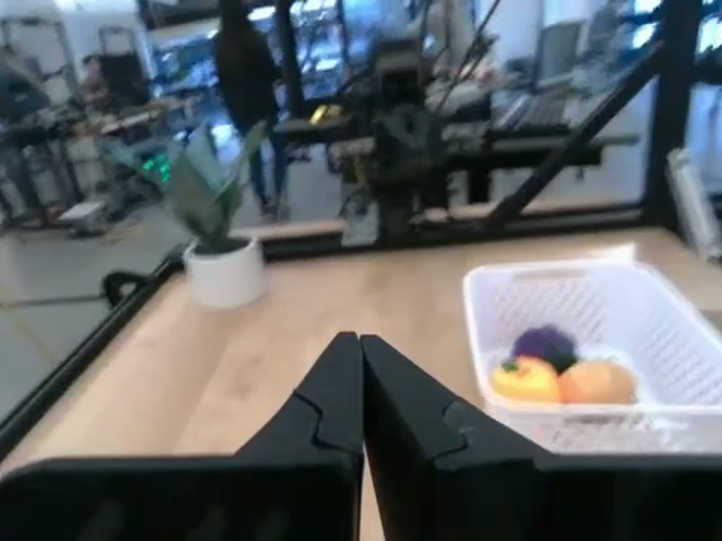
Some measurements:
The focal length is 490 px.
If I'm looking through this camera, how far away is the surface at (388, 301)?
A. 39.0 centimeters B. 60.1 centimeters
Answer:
B
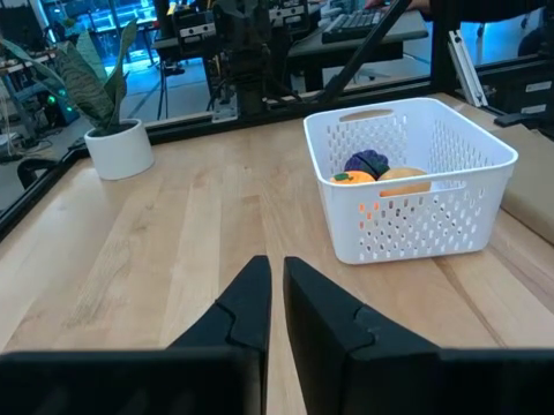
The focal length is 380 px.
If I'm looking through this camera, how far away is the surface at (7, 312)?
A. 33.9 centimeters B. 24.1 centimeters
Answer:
A
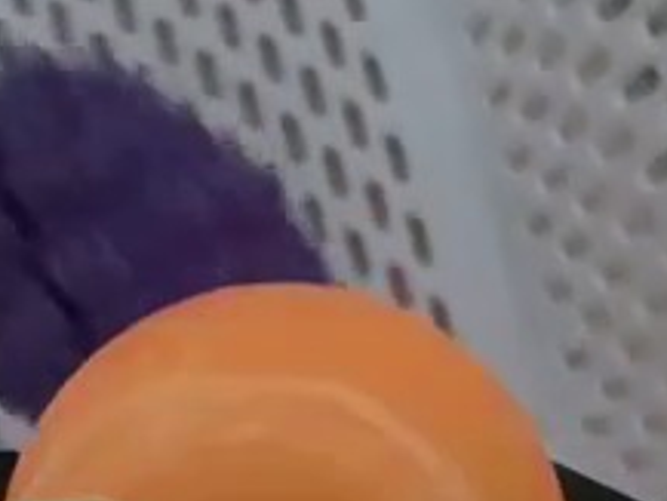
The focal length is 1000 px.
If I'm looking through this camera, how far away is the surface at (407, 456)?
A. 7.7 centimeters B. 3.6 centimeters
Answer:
A
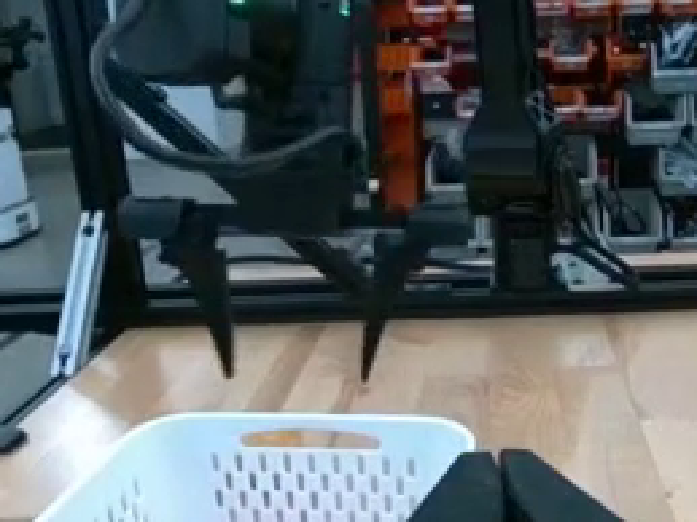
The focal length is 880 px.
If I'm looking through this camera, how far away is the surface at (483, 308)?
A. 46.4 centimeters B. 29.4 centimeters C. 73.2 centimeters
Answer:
C
